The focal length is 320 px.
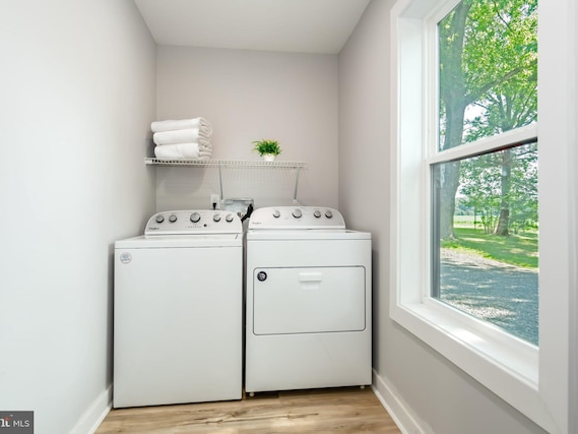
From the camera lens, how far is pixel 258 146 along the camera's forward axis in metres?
2.32

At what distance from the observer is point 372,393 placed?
1822 mm

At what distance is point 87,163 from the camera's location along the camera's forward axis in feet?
4.67

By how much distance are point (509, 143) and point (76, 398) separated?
6.31 feet

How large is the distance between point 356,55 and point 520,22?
1.27m

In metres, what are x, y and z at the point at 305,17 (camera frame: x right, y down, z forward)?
(0.11, -1.30, 2.10)

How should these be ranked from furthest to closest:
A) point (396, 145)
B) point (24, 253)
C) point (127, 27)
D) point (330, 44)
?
point (330, 44) → point (127, 27) → point (396, 145) → point (24, 253)

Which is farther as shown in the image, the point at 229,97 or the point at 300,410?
the point at 229,97

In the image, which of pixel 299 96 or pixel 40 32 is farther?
pixel 299 96

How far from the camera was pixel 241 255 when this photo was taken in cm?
175

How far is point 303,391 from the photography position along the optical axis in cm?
184

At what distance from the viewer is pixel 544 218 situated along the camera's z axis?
81 cm

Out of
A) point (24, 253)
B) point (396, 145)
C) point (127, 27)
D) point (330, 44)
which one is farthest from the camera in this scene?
point (330, 44)

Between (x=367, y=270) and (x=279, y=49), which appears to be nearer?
(x=367, y=270)

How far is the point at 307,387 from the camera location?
5.84 ft

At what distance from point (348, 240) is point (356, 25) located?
148 cm

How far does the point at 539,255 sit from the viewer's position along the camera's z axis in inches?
32.5

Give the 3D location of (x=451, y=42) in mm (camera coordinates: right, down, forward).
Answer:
(724, -779, 1441)

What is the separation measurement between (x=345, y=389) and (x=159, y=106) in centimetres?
233

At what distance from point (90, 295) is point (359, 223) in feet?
5.10

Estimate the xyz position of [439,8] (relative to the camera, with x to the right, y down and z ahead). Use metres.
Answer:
(0.70, -0.96, 1.49)

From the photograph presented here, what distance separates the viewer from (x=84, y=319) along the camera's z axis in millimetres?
1427

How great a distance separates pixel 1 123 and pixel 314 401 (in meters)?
1.79
